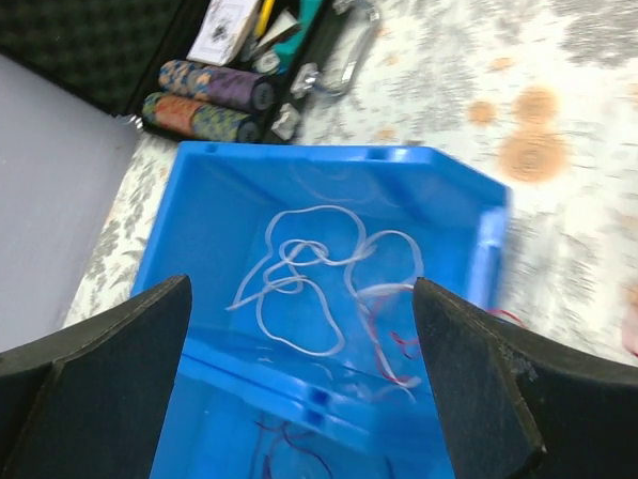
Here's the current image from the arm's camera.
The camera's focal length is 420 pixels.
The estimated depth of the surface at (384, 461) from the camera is 0.301 metres.
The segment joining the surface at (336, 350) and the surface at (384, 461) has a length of 0.086 metres.
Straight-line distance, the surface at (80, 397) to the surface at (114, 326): 0.020 metres.
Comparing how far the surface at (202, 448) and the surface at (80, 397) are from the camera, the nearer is the surface at (80, 397).
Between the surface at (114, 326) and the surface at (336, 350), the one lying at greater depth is the surface at (336, 350).
